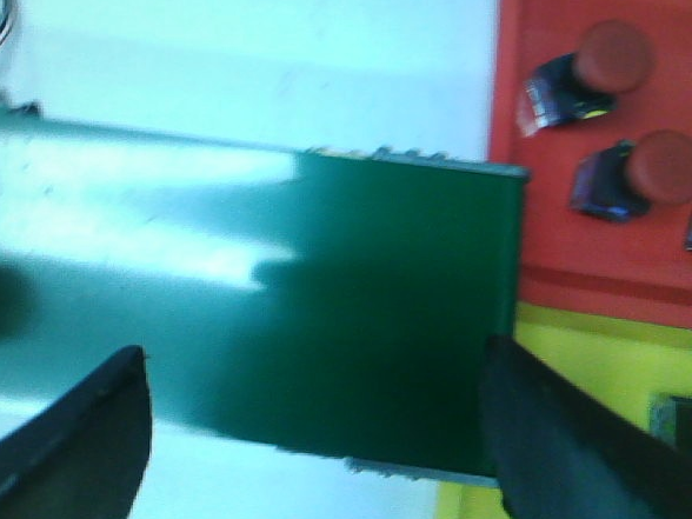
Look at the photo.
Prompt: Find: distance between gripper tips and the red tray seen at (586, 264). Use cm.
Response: That's about 28.8 cm.

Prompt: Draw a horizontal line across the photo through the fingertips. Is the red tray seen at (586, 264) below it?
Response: No.

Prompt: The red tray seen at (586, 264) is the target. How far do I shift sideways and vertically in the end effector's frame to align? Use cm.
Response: Shift 16.2 cm to the right and 7.4 cm down.

